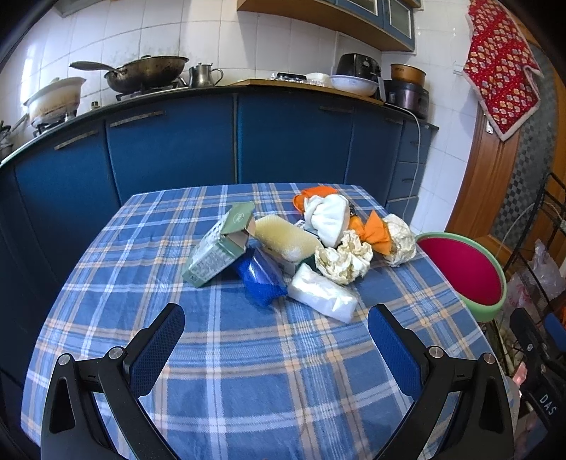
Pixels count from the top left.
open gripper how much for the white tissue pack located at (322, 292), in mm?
roughly 33 mm
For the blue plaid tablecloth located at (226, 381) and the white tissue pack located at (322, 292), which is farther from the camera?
The white tissue pack lies farther out.
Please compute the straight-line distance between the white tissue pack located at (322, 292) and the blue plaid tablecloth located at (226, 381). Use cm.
That's roughly 12.0 cm.
